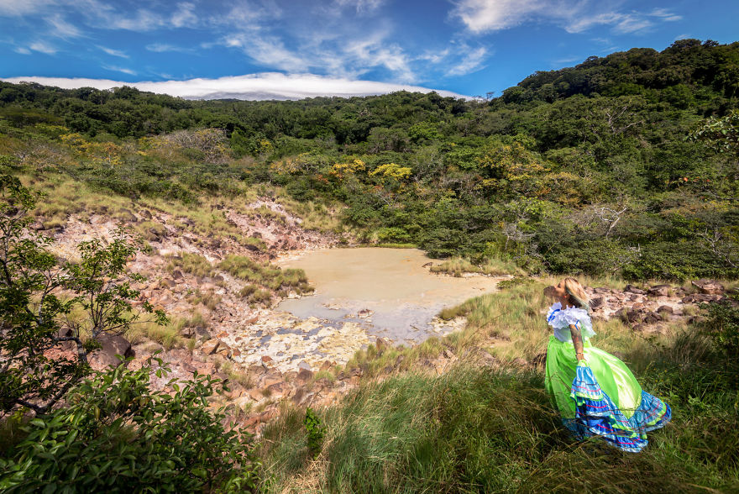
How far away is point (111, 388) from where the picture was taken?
4.98ft

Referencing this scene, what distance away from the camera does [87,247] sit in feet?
9.28

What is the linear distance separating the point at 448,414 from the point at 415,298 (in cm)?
674

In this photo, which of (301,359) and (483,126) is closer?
(301,359)

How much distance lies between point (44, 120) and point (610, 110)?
54.1 m

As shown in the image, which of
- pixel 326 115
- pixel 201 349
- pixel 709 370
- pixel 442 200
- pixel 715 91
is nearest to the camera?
pixel 709 370

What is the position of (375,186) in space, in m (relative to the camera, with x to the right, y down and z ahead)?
(0.45, -4.31, 20.81)

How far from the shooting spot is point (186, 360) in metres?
5.05

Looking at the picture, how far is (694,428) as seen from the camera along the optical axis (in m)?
2.05

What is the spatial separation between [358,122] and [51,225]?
35.8 meters

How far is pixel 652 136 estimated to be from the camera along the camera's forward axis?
22047 millimetres

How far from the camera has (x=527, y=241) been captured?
12.4 m

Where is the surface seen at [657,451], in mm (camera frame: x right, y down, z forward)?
(1809, 1282, 1817)

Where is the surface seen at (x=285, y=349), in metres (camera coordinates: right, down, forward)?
(-1.80, 2.19, 6.23)

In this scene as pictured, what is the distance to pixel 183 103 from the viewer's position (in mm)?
51031

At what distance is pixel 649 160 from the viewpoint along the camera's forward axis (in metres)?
19.8

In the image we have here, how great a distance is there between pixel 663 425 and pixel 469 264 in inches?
407

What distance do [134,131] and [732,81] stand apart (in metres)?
61.7

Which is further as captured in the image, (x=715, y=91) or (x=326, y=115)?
(x=326, y=115)

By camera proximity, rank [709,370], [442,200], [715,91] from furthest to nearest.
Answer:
[715,91] → [442,200] → [709,370]

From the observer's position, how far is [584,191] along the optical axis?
55.1 ft

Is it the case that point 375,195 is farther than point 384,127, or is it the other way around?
point 384,127

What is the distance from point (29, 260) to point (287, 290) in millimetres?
7379
